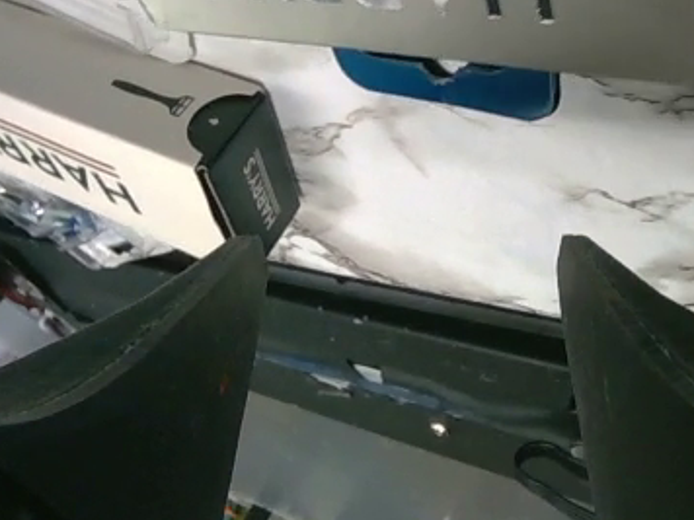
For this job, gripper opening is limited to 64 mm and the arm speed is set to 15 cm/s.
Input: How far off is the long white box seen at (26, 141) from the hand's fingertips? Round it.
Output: approx. 16 cm
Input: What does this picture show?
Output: Two dark gripper fingers reach toward a marble-patterned surface with a Harry's box on the left, a blue item near the top, and a dark edge running across below.
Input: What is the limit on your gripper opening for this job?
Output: 64 mm
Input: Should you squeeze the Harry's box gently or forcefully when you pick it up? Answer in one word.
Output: Gently
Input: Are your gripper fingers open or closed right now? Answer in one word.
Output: Open
